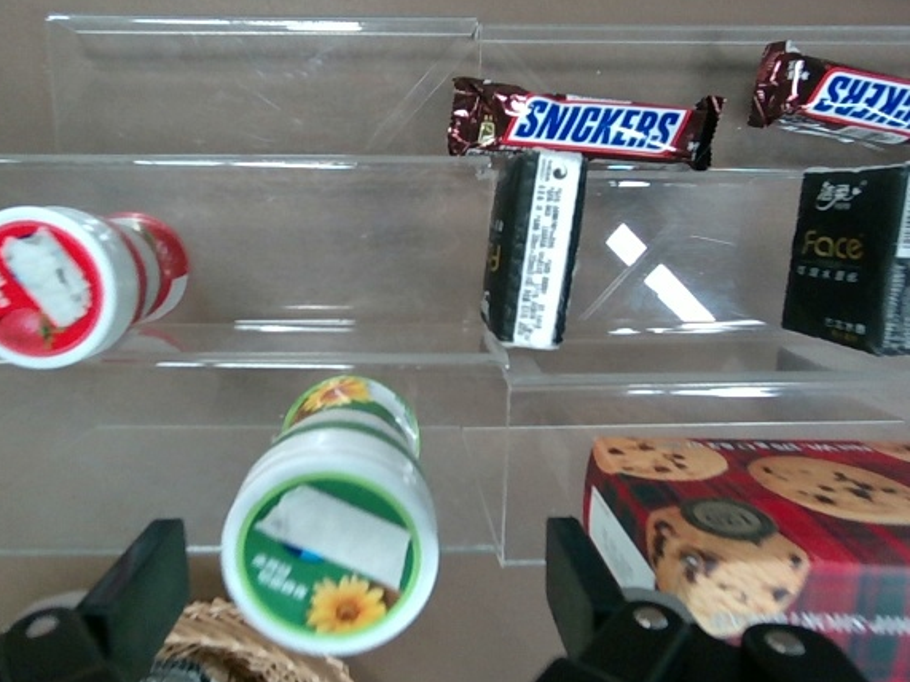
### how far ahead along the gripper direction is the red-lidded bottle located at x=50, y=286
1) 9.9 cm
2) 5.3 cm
2

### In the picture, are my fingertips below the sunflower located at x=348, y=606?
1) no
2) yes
1

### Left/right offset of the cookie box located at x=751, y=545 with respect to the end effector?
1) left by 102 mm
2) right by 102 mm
2

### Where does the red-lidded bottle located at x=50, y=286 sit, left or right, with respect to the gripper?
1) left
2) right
1

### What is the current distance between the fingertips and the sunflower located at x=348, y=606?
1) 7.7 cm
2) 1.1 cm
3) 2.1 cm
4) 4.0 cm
3

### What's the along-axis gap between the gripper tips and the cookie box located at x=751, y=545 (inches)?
0.3 in.

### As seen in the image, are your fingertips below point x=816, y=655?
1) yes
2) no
2

